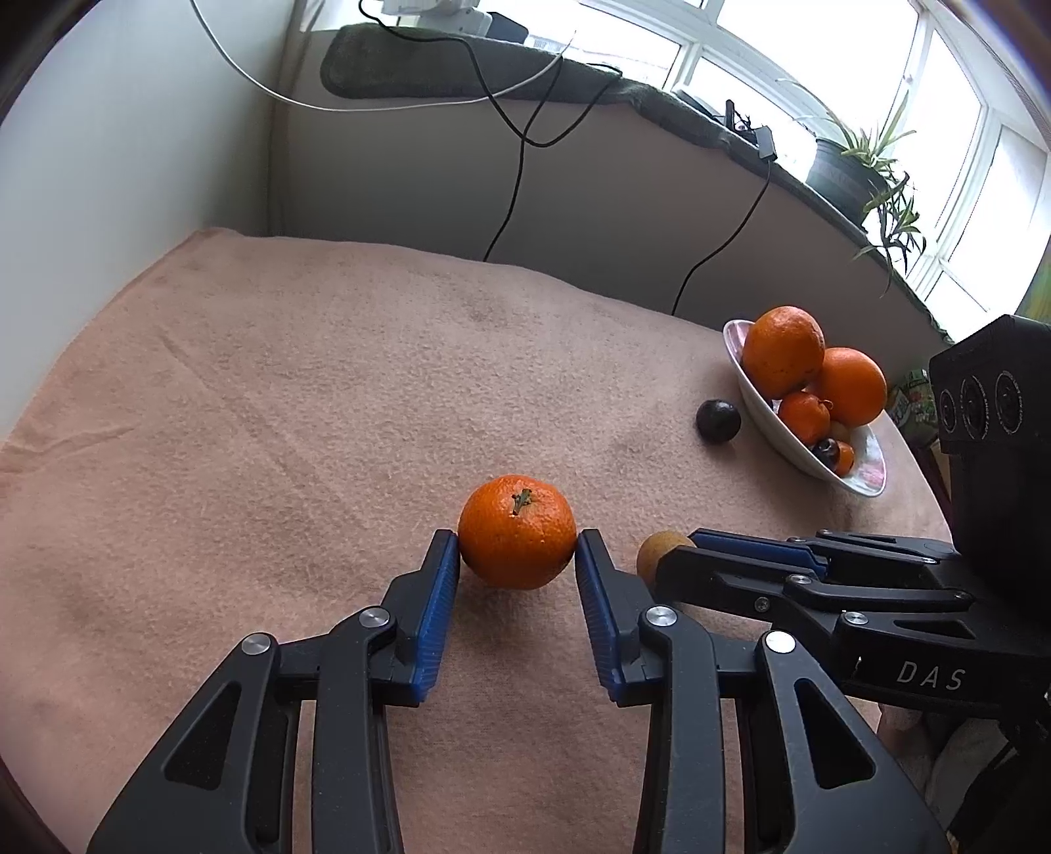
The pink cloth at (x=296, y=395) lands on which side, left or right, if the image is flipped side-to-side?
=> right
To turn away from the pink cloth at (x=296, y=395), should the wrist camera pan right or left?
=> right
